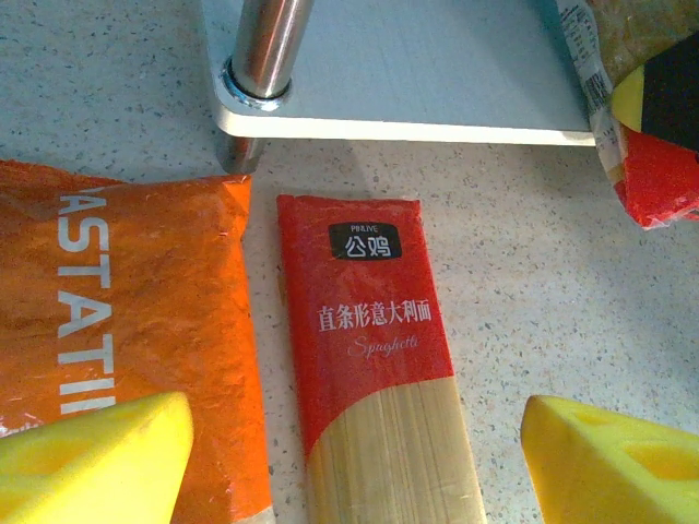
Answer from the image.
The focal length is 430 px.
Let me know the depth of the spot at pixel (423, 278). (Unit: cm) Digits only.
23.1
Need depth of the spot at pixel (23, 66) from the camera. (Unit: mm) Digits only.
214
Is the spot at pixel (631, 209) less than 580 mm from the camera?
Yes.
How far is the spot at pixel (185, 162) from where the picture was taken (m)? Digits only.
0.230
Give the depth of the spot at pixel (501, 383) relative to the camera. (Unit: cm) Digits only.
26.0
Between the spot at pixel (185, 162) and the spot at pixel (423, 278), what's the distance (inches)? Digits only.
5.7
